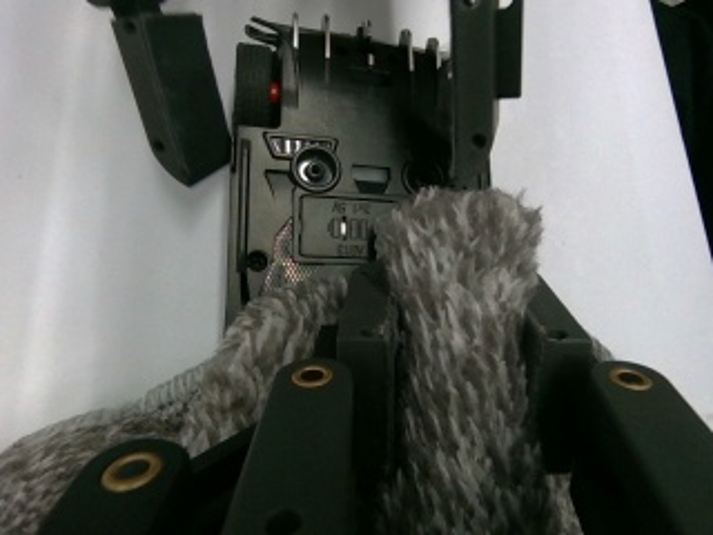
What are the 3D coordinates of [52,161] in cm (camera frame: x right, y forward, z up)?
(-9.4, 15.8, 3.3)

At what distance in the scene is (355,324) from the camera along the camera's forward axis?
7.5 centimetres

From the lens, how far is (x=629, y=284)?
0.15 meters

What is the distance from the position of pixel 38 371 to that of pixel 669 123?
22.0cm

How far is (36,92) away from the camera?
0.536 ft

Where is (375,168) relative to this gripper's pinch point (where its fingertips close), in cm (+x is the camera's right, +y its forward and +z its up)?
(-1.5, 0.5, 3.1)

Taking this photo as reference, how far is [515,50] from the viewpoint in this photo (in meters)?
0.10

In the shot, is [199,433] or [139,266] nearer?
[199,433]

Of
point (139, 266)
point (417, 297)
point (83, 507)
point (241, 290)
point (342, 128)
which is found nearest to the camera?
point (83, 507)

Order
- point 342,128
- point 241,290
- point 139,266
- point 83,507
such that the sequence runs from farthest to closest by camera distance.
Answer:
point 139,266 > point 342,128 > point 241,290 > point 83,507

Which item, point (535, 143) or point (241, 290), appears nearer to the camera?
point (241, 290)

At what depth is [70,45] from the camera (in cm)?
16.8

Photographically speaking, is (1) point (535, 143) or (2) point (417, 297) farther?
(1) point (535, 143)

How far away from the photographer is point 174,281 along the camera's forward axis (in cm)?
15.0

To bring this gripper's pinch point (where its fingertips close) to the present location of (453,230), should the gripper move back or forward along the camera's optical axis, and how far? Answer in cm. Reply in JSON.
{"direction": "back", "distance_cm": 3.2}

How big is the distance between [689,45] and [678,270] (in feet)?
0.69

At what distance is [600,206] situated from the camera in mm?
158

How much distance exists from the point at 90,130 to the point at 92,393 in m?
0.08

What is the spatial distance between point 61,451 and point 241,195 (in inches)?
2.55

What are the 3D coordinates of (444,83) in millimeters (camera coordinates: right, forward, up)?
(23, 126, 49)

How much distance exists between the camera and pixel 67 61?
166mm

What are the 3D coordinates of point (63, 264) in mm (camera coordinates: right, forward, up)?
(-86, 150, 1)

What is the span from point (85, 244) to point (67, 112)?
4.5 cm

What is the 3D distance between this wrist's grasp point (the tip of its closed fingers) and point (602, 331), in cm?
7.0

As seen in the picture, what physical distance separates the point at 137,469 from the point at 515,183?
0.452ft

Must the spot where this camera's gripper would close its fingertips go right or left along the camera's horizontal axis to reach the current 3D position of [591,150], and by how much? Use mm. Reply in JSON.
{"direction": "right", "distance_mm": 63}

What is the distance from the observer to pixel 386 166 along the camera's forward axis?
124 millimetres
